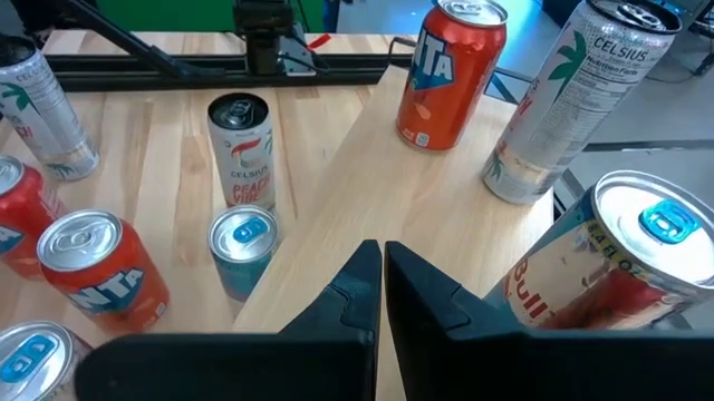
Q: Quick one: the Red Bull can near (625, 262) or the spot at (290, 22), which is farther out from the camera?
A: The spot at (290, 22), by depth.
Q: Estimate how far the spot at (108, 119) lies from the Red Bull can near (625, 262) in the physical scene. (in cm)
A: Looks like 61.3 cm.
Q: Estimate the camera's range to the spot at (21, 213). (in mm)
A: Its depth is about 295 mm.
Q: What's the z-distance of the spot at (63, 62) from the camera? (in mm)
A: The depth is 562 mm.
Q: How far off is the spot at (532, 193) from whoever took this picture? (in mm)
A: About 296 mm.
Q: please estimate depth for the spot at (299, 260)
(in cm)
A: 25.0 cm.
